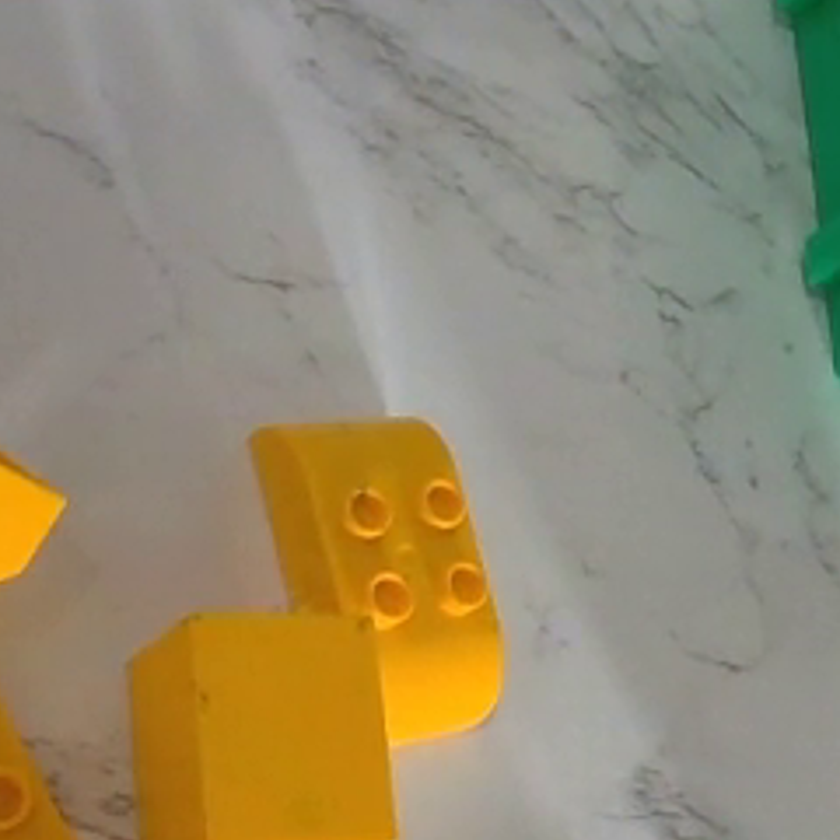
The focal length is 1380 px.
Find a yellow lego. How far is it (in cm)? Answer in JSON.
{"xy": [365, 495], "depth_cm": 24.5}
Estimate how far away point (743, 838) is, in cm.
30.3
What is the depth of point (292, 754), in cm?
21.3
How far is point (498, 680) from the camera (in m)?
0.259
